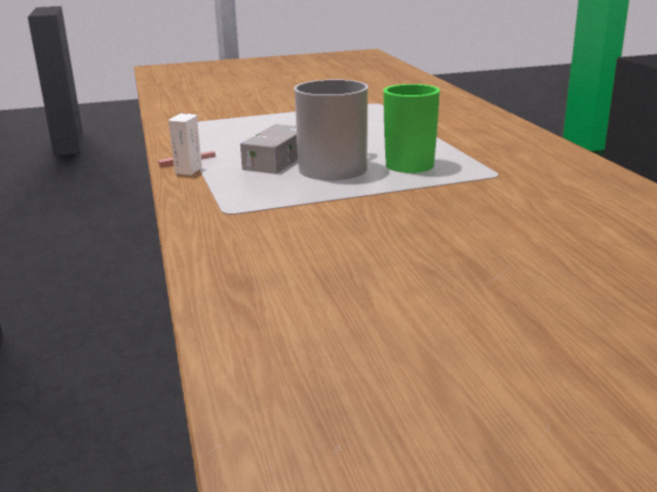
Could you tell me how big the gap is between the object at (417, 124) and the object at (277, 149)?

11.4cm

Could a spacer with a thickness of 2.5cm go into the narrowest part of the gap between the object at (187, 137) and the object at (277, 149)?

yes

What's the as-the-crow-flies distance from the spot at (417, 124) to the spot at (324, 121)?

11.3cm

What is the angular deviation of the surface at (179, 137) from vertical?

0°

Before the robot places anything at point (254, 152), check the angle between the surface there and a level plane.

90°

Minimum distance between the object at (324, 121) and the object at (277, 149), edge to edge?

1.5cm

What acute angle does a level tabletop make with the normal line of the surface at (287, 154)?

0°

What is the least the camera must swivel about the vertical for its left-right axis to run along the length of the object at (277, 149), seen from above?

67°

